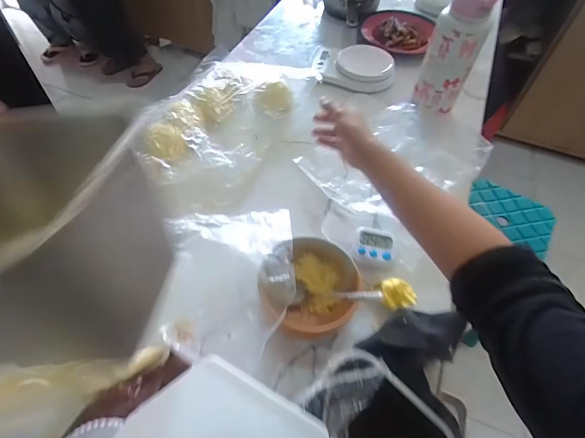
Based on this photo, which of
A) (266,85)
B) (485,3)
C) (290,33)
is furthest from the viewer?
(290,33)

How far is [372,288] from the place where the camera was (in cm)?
52.5

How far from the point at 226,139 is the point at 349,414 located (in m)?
0.483

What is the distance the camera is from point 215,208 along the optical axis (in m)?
0.587

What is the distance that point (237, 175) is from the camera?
0.626m

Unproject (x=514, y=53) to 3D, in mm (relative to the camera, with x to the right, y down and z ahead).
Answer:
(970, -724, 1586)

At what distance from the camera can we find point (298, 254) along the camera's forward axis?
1.693 ft

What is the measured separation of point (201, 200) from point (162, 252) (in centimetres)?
34.4

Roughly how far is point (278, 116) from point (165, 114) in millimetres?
204

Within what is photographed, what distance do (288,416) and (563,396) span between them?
21.5cm

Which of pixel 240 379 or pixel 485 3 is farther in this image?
pixel 485 3

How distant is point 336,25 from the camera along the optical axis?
96.4 cm

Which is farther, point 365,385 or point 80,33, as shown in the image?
point 80,33

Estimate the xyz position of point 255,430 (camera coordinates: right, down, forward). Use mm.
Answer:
(-34, 192, 329)

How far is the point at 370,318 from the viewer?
50.2 cm

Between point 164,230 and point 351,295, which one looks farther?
point 351,295

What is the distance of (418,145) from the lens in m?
0.691

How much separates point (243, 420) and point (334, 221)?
0.337m

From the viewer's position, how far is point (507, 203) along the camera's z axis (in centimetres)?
110.2

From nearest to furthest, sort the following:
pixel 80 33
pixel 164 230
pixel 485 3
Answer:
pixel 164 230 → pixel 485 3 → pixel 80 33

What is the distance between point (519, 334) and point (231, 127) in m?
0.545

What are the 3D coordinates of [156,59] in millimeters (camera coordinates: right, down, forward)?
(-780, -912, 2073)

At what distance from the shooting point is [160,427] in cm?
33.5
